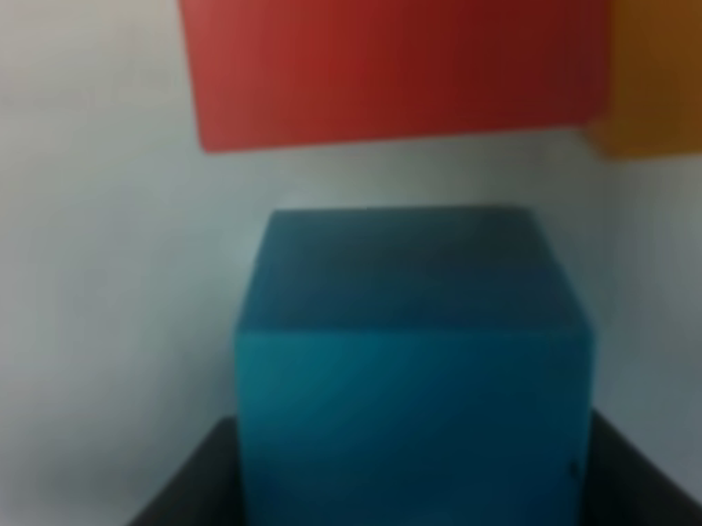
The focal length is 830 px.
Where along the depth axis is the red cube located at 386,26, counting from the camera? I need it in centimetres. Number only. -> 8.7
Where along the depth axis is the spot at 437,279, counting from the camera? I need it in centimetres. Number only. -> 10.2
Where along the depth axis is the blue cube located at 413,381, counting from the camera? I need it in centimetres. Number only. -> 9.2
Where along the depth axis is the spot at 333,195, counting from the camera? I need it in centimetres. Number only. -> 12.2
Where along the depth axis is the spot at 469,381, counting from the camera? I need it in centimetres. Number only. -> 9.2
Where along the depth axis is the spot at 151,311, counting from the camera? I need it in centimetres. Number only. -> 12.6
